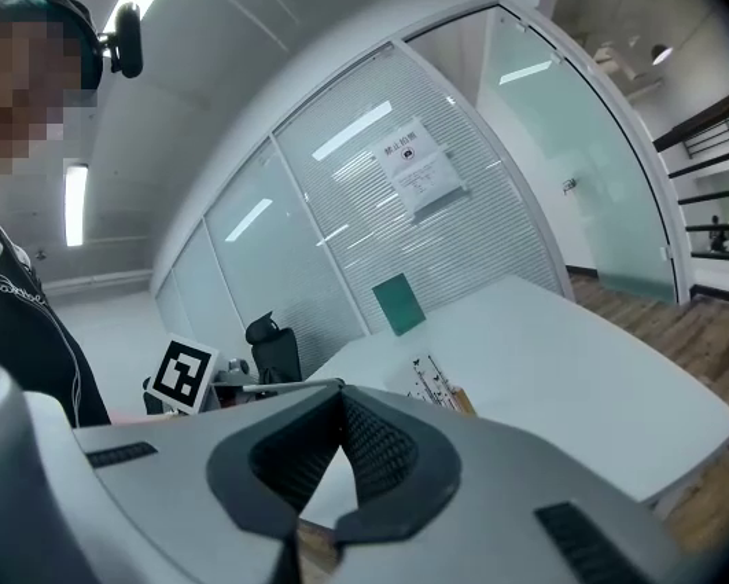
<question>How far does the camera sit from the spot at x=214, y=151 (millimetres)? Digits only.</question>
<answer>1539</answer>
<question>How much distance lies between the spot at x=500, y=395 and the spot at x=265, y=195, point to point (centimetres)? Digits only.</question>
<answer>171.7</answer>
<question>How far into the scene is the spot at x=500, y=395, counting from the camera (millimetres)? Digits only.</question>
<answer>308</answer>
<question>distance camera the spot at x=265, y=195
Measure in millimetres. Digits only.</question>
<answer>1382</answer>
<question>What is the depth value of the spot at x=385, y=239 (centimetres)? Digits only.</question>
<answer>114.8</answer>
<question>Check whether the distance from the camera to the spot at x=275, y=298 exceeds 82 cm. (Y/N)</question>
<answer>Y</answer>
